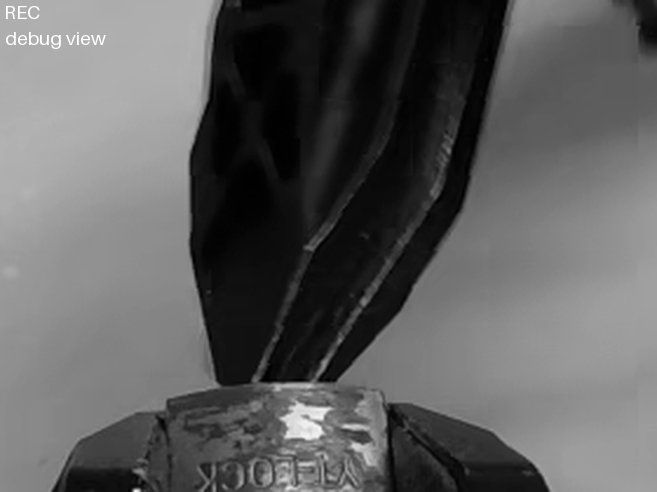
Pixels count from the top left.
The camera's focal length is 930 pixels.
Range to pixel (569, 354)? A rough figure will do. The distance between the camera and pixel (569, 354) comes out to 215 mm.
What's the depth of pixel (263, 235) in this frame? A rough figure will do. In camera coordinates, pixel (263, 235) has a depth of 100 mm.
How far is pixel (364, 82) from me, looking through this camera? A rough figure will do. Measured from the camera, pixel (364, 82) is 101 mm away.
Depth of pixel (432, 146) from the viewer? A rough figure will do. From the viewpoint of this photo, pixel (432, 146) is 103 mm away.
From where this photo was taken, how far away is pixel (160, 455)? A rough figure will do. The distance between the camera and pixel (160, 455) comes out to 86 mm.
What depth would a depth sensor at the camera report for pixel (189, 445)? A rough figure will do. From the viewpoint of this photo, pixel (189, 445) is 89 mm away.
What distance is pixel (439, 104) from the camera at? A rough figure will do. Looking through the camera, pixel (439, 104) is about 105 mm away.
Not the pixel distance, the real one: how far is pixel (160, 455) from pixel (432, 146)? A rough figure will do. The real-world distance between pixel (160, 455) and pixel (432, 146) is approximately 44 mm.
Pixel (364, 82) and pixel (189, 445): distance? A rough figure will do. The straight-line distance between pixel (364, 82) and pixel (189, 445) is 42 mm.
